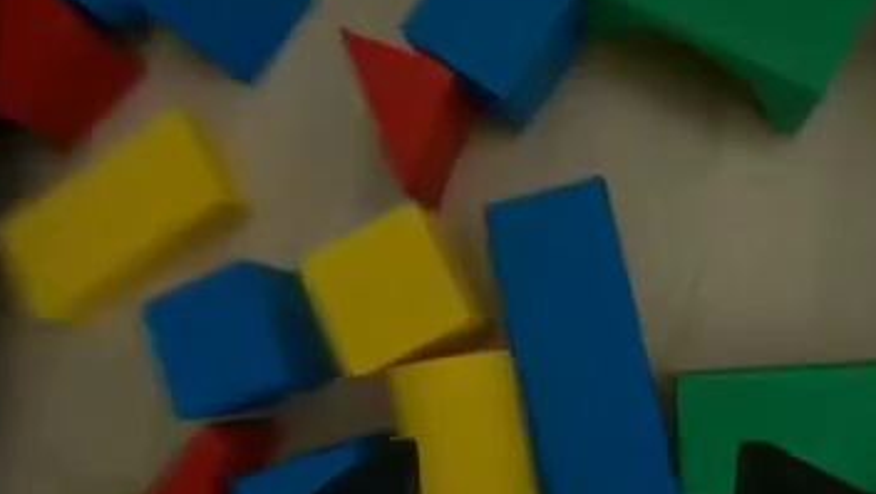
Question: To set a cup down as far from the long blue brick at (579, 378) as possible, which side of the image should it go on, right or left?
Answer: left

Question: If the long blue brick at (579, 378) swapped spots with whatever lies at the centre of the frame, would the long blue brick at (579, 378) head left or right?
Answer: left

